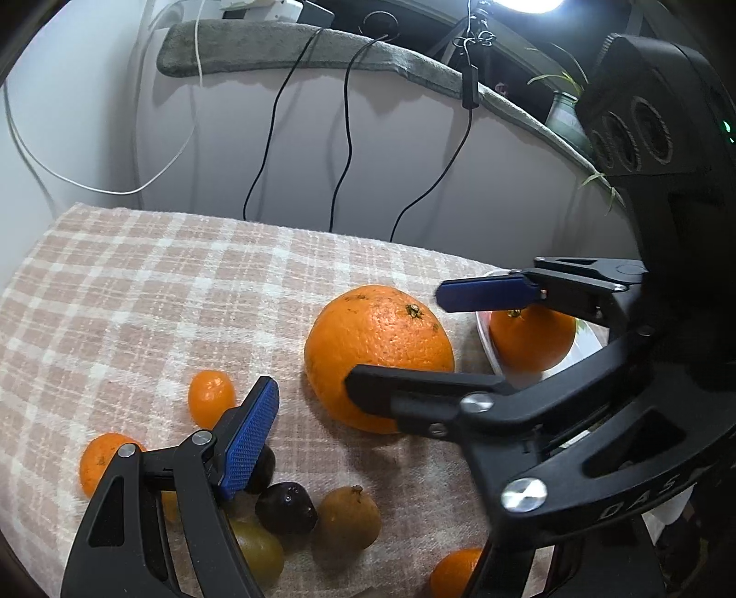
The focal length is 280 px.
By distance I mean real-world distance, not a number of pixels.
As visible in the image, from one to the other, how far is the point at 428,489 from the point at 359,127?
0.40 metres

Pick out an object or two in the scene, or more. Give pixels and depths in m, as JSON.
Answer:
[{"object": "small fruits", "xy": [285, 506], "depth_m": 0.086}]

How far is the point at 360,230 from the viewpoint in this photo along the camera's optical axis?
0.46m

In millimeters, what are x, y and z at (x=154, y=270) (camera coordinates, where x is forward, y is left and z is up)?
(158, 146, 25)

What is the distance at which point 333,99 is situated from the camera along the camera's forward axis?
0.29m

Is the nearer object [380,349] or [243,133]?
[380,349]

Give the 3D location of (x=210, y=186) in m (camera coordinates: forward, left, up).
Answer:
(0.356, 0.230, 0.180)

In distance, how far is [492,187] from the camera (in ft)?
1.36

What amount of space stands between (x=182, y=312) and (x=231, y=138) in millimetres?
293

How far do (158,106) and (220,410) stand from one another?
40.9cm

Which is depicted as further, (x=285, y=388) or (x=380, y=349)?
(x=285, y=388)

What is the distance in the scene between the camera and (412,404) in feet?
0.24

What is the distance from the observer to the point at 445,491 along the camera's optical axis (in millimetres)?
124

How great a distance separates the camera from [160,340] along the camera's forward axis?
131 millimetres

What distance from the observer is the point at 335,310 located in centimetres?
12.5

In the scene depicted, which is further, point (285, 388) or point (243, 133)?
point (243, 133)

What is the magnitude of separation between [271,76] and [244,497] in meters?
0.41

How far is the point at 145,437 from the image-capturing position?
95mm
